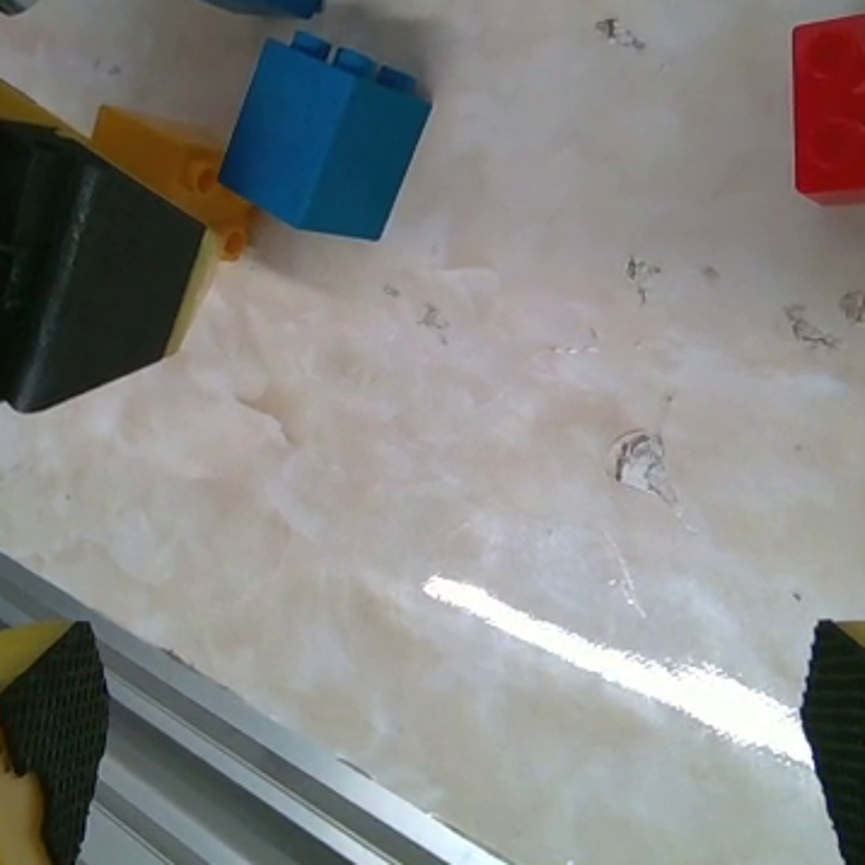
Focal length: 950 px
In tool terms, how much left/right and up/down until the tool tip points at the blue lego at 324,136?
0.030 m left, 0.013 m up
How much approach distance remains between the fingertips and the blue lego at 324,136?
About 0.148 m
